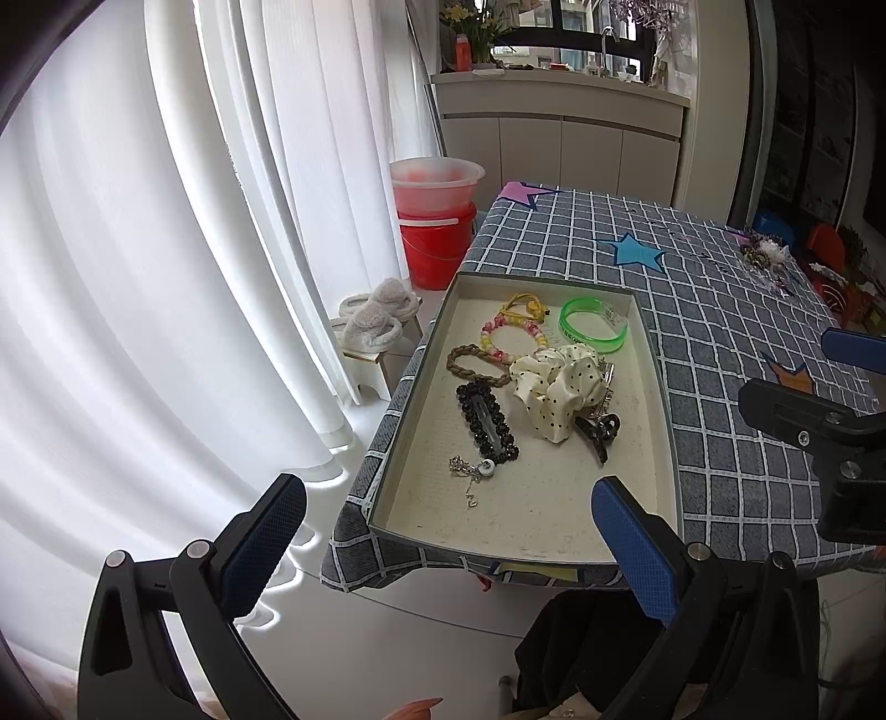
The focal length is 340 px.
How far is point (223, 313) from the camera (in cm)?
45.5
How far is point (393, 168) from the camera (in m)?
1.155
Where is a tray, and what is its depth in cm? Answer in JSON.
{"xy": [530, 513], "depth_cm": 22.9}
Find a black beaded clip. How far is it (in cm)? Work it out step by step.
Location: (484, 416)
Edge pixels: (471, 429), (504, 415)
Size in pixels = √((504 − 471)² + (429 − 415)²) = 36 px
True size ≈ 2.9 cm
Distance from the camera = focal length × true size / size in pixels = 340 × 2.9 / 36 = 27.4 cm
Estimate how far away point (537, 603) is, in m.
0.639
